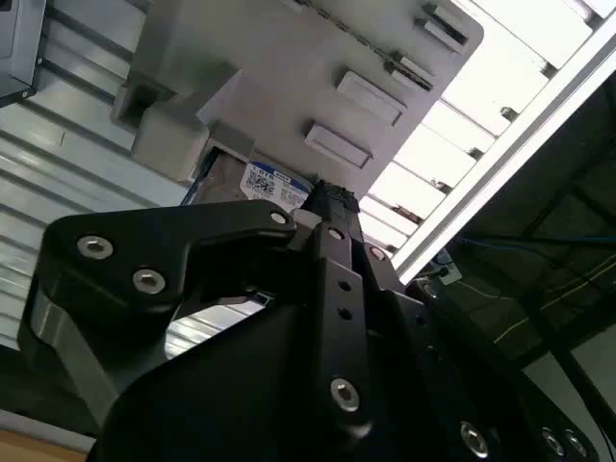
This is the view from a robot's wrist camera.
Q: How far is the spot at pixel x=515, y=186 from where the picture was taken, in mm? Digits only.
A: 1222
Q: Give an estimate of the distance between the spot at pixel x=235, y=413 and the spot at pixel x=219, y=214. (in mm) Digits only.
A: 54
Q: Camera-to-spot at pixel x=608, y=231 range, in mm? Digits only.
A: 1174
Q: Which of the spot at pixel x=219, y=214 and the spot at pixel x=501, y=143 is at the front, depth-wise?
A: spot at pixel x=219, y=214
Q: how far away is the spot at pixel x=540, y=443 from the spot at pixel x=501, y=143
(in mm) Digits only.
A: 299
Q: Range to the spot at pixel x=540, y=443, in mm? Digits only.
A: 79
